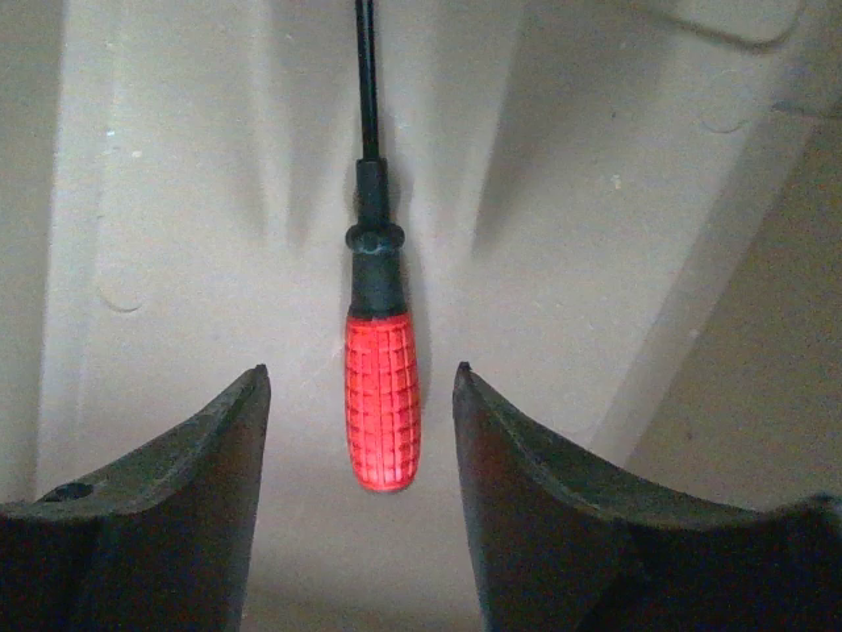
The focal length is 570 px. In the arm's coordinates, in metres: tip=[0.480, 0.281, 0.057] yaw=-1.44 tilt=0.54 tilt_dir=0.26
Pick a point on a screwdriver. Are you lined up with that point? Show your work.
Screwdriver: at (380, 354)
Where the gripper would land: (365, 360)
Gap right in the image ≈ 0.004 m
Gap up in the image ≈ 0.001 m
Image right, in the arm's axes = (cos(yaw), sin(yaw)) = (cos(-1.44), sin(-1.44)) = (0.130, -0.991)
Image up, in the arm's axes = (-sin(yaw), cos(yaw)) = (0.991, 0.130)
Move = gap right × image right + gap up × image up = 0.004 × (0.130, -0.991) + 0.001 × (0.991, 0.130) = (0.002, -0.004) m
Target = tip + move = (0.480, 0.281) + (0.002, -0.004) = (0.482, 0.277) m
Length of the move = √(0.002² + (-0.004)²) = 0.004 m
Lined up (within 0.02 m)? 0.004 < 0.02, so yes
